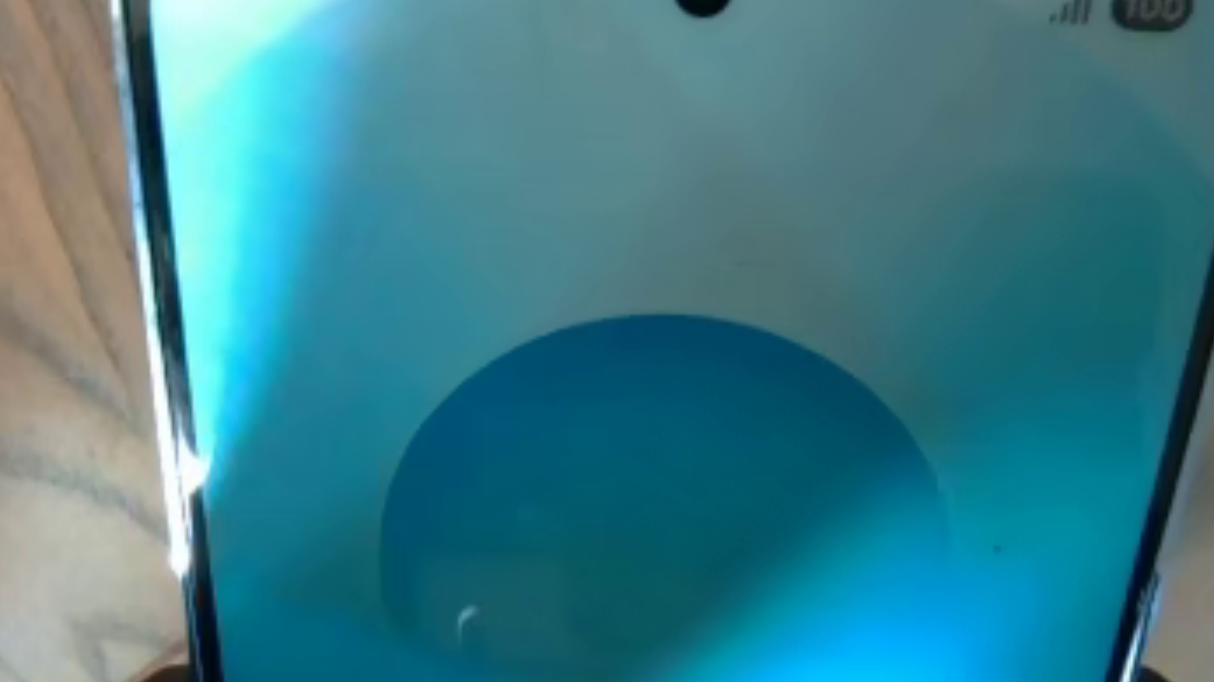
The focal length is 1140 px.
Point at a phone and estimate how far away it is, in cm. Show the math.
Location: (694, 201)
Endpoints: (159, 414), (1194, 414)
Apparent size = 1194 − 159 = 1035 px
Actual size ≈ 7.1 cm
Depth = focal length × actual size ÷ apparent size = 1140 × 7.1 ÷ 1035 = 7.8 cm
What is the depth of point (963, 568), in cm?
8.1
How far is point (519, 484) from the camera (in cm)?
8.1
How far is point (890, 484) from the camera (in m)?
0.08
